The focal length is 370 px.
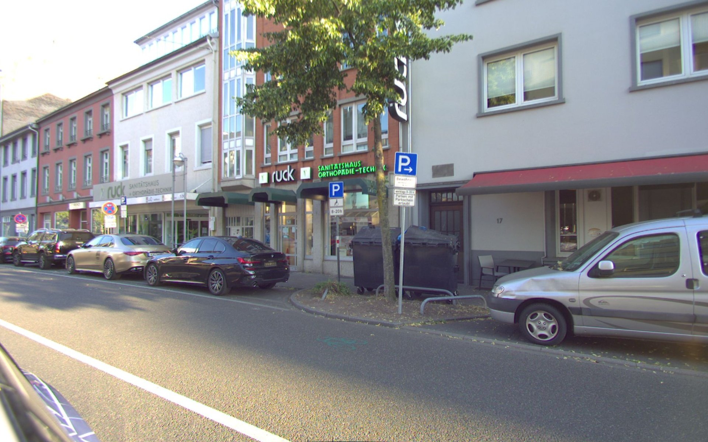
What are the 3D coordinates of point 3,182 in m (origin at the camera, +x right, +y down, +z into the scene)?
(-30.65, -3.19, 32.69)

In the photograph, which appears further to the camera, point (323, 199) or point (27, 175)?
point (27, 175)

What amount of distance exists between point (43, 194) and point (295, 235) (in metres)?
25.2

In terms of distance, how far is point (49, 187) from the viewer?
26717 mm

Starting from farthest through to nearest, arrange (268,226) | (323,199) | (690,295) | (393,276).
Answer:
(268,226) > (323,199) > (393,276) > (690,295)

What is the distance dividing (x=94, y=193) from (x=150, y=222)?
357 cm

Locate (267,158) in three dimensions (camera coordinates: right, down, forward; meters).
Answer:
(-3.28, -2.41, 14.94)

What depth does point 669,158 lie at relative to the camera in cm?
758

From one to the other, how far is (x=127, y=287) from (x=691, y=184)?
45.1 ft

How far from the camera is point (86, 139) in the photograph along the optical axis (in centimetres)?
2318

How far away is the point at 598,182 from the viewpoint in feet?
22.7

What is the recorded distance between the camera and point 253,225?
1489 centimetres

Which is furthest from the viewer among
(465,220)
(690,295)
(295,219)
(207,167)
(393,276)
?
(207,167)

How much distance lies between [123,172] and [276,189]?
13553 millimetres

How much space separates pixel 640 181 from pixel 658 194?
1.91 meters

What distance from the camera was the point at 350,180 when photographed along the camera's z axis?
1214 cm

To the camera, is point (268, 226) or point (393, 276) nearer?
point (393, 276)

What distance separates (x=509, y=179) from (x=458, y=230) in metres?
2.39

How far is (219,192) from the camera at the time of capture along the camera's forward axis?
15893 millimetres

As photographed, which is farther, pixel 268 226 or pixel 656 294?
pixel 268 226

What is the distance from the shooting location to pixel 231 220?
51.9 ft

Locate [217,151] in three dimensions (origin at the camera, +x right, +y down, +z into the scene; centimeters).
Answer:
(-581, -293, 1626)

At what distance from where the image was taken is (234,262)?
8668 mm
